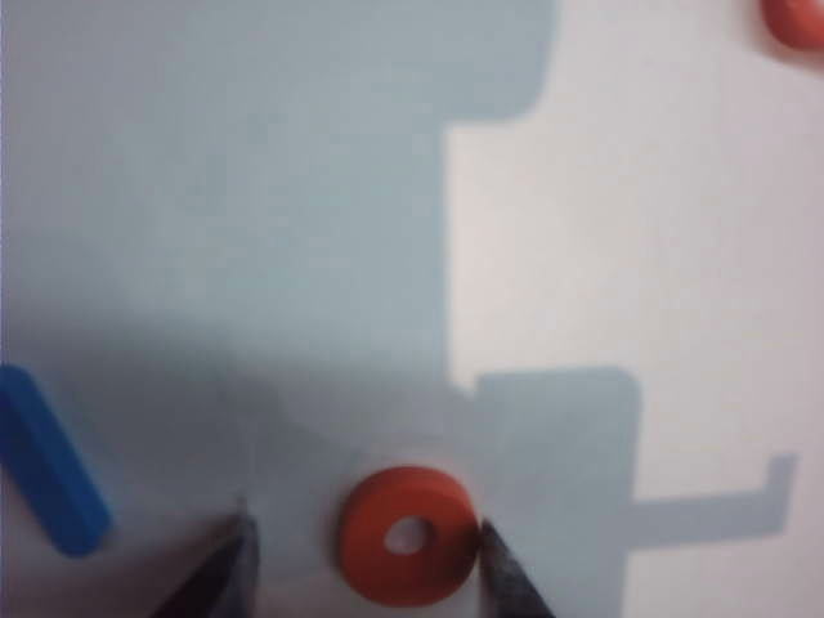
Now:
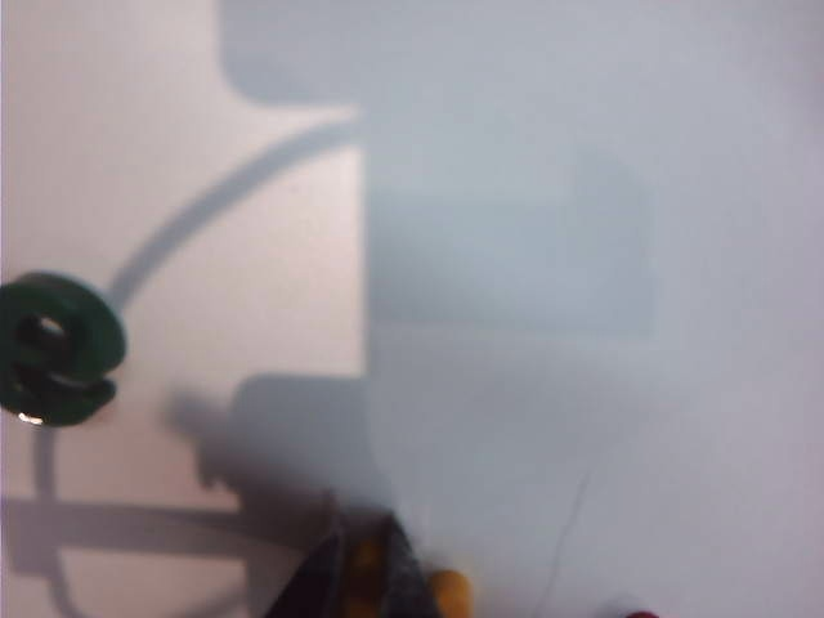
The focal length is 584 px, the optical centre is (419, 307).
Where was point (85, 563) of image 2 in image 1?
out of view
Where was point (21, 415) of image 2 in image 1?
out of view
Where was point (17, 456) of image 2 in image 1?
out of view
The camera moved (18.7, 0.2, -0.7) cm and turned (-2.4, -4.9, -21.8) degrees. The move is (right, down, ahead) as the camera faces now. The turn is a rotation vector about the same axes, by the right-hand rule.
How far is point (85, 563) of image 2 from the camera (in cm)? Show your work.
Same point in image 1: out of view, so can't triangulate
Depth by eye: about 10.9 cm
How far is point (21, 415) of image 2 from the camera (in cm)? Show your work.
Same point in image 1: out of view, so can't triangulate
Depth by eye: about 9.4 cm
